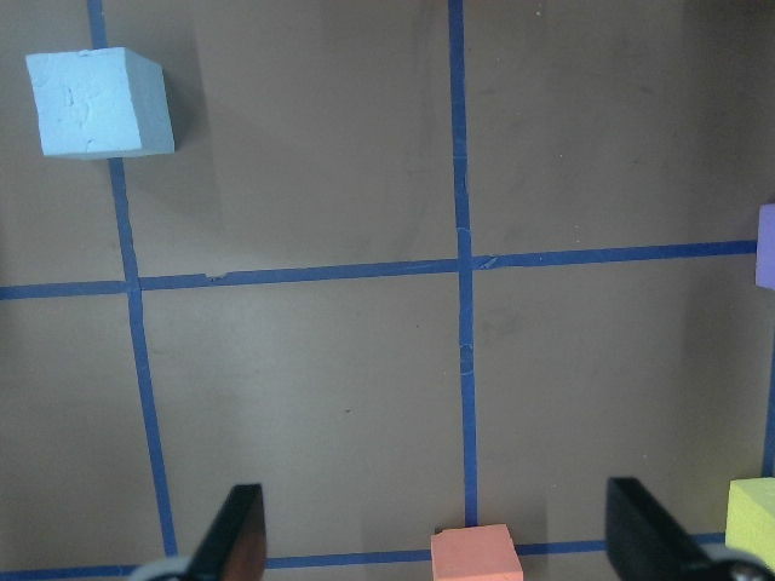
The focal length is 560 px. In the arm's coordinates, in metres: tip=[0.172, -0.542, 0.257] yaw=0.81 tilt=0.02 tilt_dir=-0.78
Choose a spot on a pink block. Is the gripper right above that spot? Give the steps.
Pink block: at (480, 553)
Going straight down, the gripper lands at: (407, 320)
Error right in the picture: about 0.049 m
Error up in the picture: about -0.174 m
Picture right, in the arm's axes = (cos(yaw), sin(yaw)) = (cos(0.81), sin(0.81)) = (0.689, 0.724)
Picture up, in the arm's axes = (-sin(yaw), cos(yaw)) = (-0.724, 0.689)
Move = error right * picture right + error up * picture up = 0.049 * (0.689, 0.724) + (-0.174) * (-0.724, 0.689) = (0.160, -0.084) m
Goal = tip + move = (0.172, -0.542) + (0.160, -0.084) = (0.332, -0.626) m
Length of the move = sqrt(0.160^2 + (-0.084)^2) = 0.181 m
Lined up (within 0.02 m)? 0.181 >= 0.02, so no
